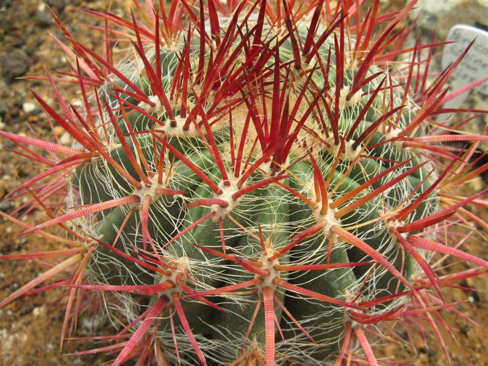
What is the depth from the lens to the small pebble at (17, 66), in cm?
58.6
